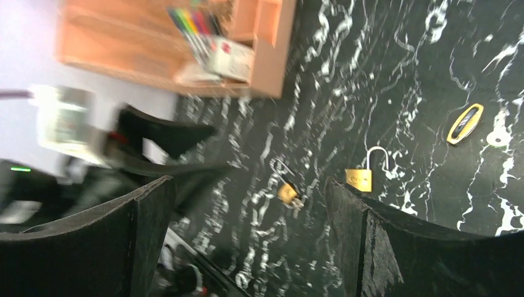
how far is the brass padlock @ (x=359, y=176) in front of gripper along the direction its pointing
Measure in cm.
13.9 cm.
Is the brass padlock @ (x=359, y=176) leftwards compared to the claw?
No.
